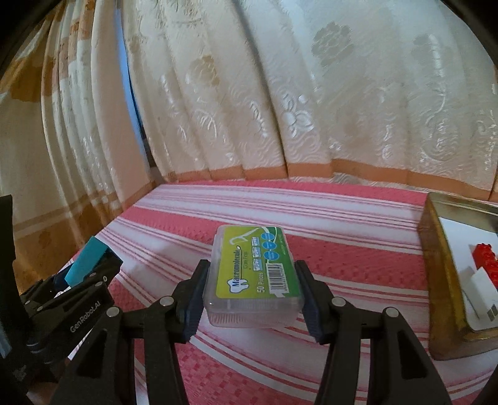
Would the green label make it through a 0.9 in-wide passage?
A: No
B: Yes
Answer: A
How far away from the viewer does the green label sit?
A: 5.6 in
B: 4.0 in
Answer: B
